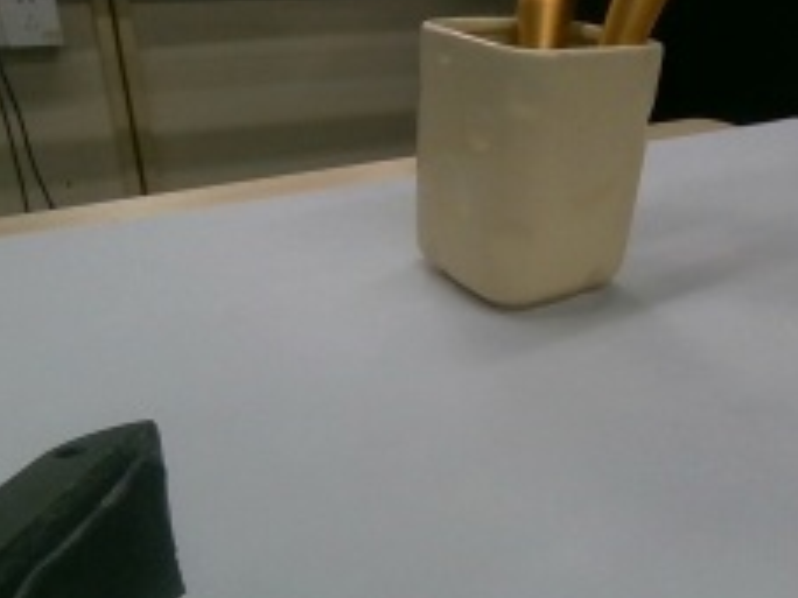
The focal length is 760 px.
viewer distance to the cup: 288 mm
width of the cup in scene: 96 mm
